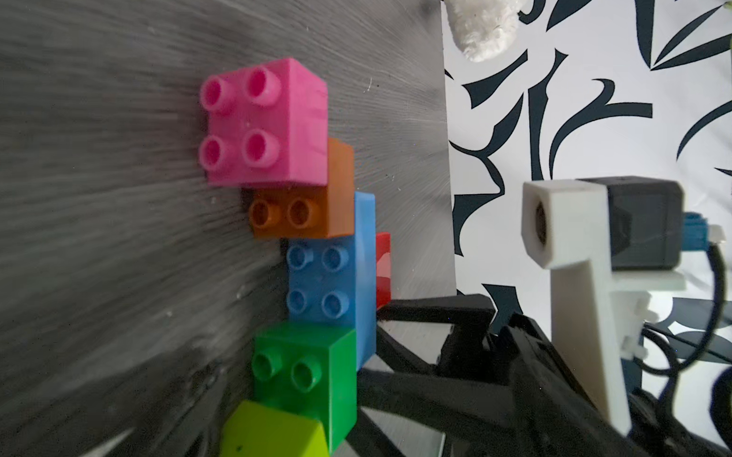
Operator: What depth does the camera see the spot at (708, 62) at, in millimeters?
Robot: 407 mm
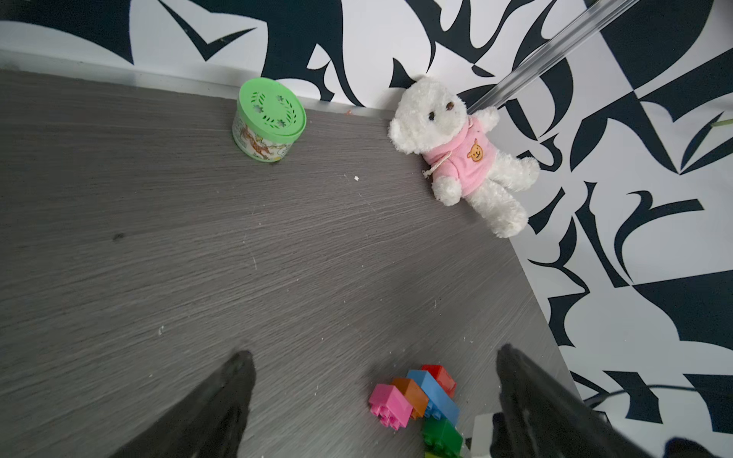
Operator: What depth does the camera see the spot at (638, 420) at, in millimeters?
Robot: 541 mm
